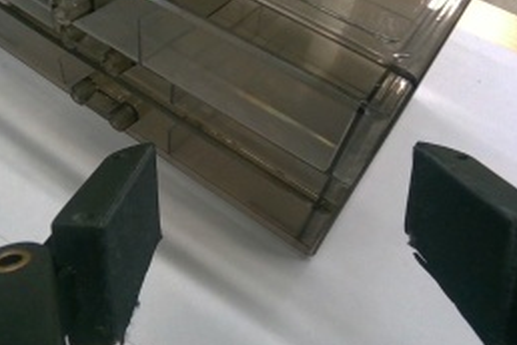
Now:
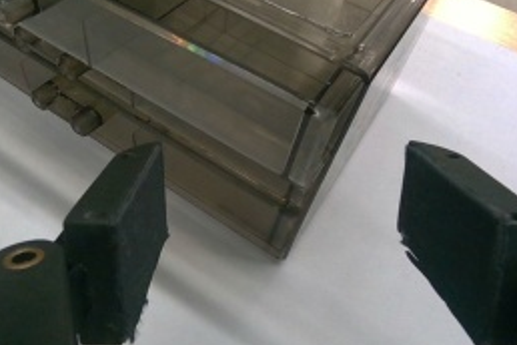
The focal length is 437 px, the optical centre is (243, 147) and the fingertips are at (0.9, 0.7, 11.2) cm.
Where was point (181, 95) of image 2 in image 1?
[226, 92]
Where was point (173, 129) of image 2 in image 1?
[210, 125]
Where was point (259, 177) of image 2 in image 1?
[295, 174]
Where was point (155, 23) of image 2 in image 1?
[211, 23]
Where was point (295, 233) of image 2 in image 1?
[327, 230]
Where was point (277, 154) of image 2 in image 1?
[322, 152]
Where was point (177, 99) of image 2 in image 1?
[222, 96]
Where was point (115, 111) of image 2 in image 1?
[151, 107]
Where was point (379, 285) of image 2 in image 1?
[404, 283]
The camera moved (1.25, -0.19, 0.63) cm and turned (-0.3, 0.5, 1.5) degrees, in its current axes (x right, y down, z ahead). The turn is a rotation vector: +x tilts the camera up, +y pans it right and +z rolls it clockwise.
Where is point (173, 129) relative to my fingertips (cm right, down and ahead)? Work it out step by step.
Same point in image 1: (210, 125)
Lens distortion: small
Without the rotation = (210, 125) rotated by (0.3, -0.5, -1.5) degrees = (206, 124)
Shift in x = 206 - 173 = 33 px
Pixels from centre = 206 - 243 = -37 px
Depth = (focal length * move right - pixels from centre * move ahead) / shift = (437 * 1.25 - (-37) * 0.63) / 33 = (546.25 - (-23.31)) / 33 = 569.56 / 33 = 17.3 cm
Right of the camera = (x - centre x) * depth / focal length = (173 - 243) * 17.3 / 437 = -2.8 cm
Down from the camera = (y - centre y) * depth / focal length = (129 - 147) * 17.3 / 437 = -0.7 cm
From the fingertips = (right, down, depth) - fingertips = (-2.8, -0.7, 17.3) - (0.9, 0.7, 11.2) = (-3.7, -1.4, 6.1) cm
Between the fingers? no
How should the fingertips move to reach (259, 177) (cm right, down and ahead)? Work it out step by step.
Same point in image 1: (295, 174)
Lens distortion: small
Without the rotation = (295, 174) rotated by (0.3, -0.5, -1.5) degrees = (292, 170)
Shift in x = 292 - 259 = 33 px
Pixels from centre = 292 - 243 = 49 px
Depth = (focal length * move right - pixels from centre * move ahead) / shift = (437 * 1.25 - 49 * 0.63) / 33 = (546.25 - 30.87) / 33 = 515.38 / 33 = 15.6 cm
Right of the camera = (x - centre x) * depth / focal length = (259 - 243) * 15.6 / 437 = 0.6 cm
Down from the camera = (y - centre y) * depth / focal length = (177 - 147) * 15.6 / 437 = 1.1 cm
From the fingertips = (right, down, depth) - fingertips = (0.6, 1.1, 15.6) - (0.9, 0.7, 11.2) = (-0.3, 0.4, 4.4) cm
Between the fingers? no
